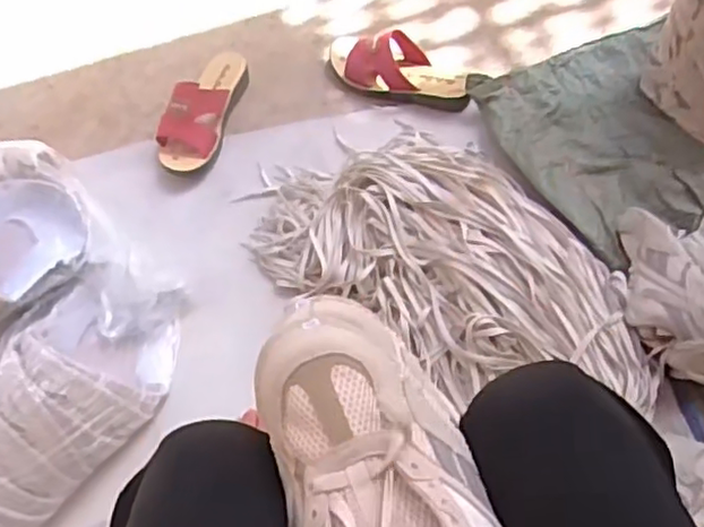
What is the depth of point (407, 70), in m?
1.044
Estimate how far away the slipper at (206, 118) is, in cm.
106.3
